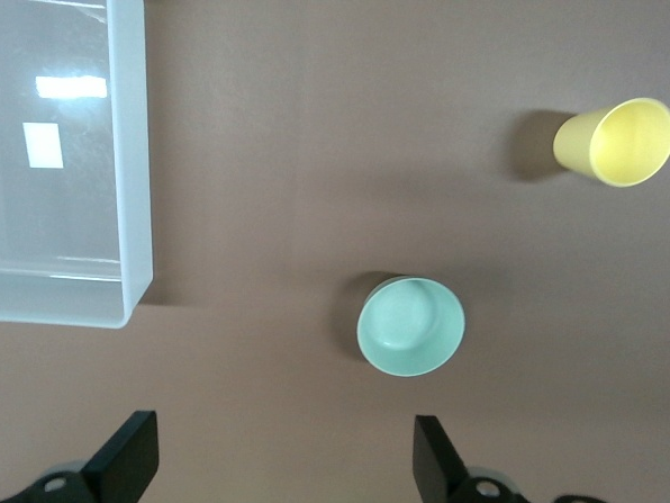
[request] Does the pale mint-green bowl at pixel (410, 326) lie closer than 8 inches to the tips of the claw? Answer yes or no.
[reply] No.
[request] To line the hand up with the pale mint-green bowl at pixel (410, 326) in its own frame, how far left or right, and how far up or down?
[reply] 5.0 inches to the right; 1.3 inches down.
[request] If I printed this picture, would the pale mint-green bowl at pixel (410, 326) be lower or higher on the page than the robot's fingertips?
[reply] Higher.
